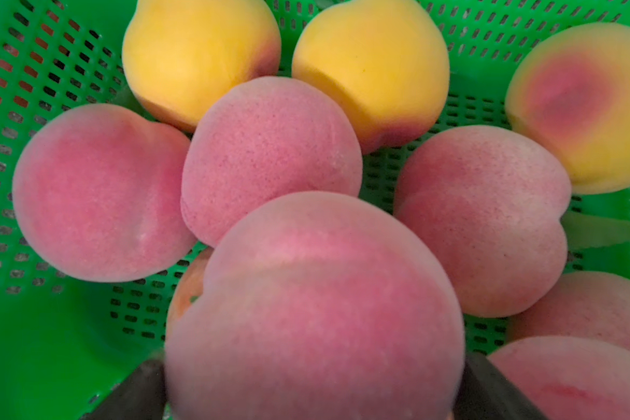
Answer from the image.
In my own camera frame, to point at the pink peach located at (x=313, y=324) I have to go up.
